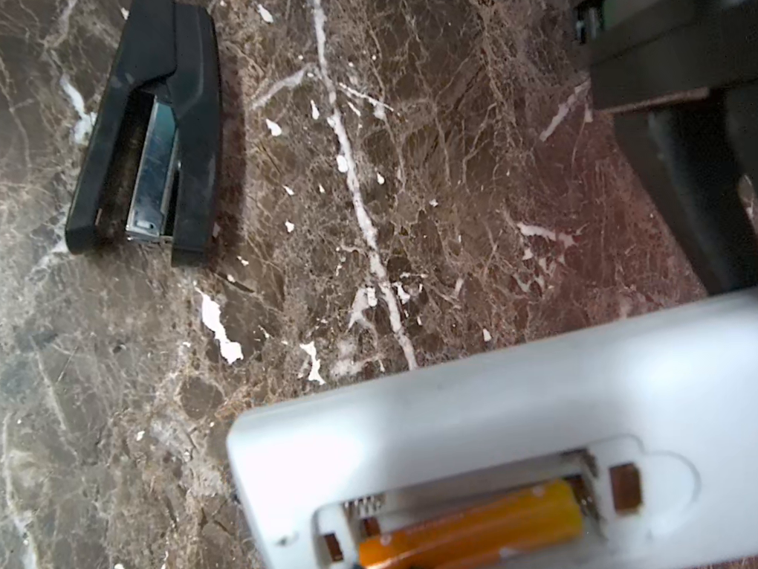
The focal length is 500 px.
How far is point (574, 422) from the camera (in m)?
0.09
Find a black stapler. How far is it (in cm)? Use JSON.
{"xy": [151, 154], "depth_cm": 19.7}
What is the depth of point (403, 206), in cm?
26.0
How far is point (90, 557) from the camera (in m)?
0.19
